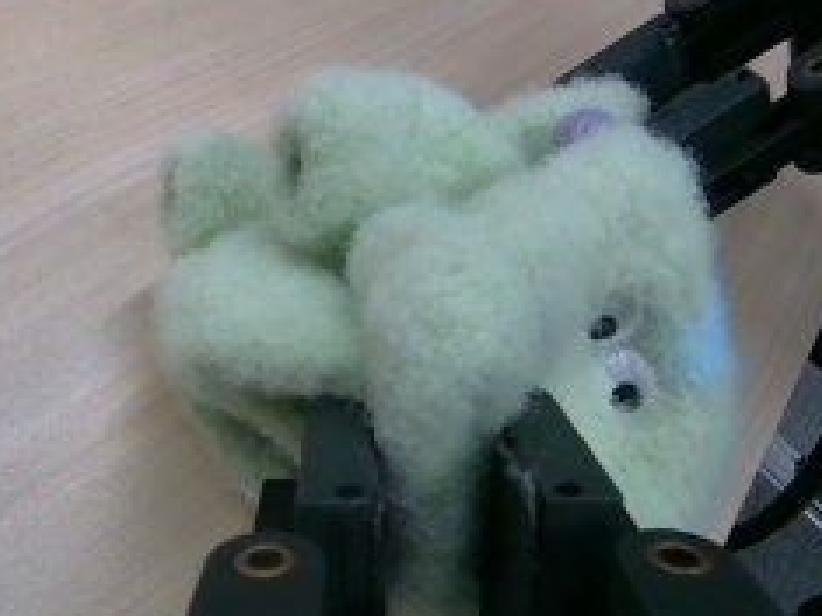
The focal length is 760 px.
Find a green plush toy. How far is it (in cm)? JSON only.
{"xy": [442, 253], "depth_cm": 8.3}
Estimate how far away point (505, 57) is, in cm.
22.6
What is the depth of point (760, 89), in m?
0.127
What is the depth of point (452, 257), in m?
0.083
